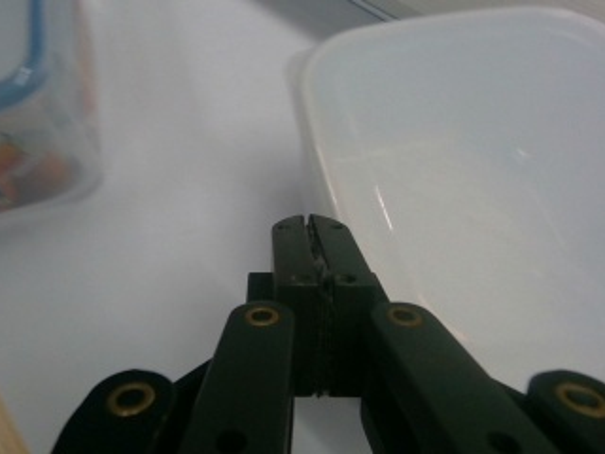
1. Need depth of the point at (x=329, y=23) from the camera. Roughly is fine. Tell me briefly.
About 24cm.
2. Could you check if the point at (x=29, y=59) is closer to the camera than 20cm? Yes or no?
yes
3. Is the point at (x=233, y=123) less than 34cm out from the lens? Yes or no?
yes
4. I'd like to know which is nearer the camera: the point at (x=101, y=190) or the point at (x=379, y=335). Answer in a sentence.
The nearer one is the point at (x=379, y=335).
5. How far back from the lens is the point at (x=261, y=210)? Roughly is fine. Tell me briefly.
Maybe 18cm.
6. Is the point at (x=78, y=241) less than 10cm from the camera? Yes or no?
no
